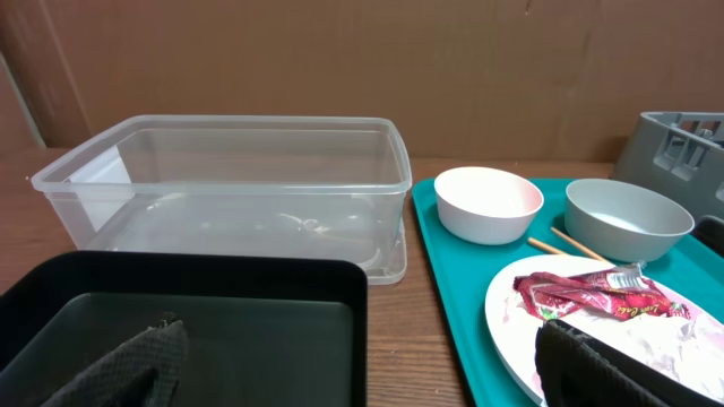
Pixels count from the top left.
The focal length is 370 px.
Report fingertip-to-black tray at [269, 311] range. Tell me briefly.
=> 9.5 inches.
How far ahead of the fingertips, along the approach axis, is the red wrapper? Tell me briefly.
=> Looks like 6.5 inches.
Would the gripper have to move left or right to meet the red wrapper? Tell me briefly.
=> From what I can see, right.
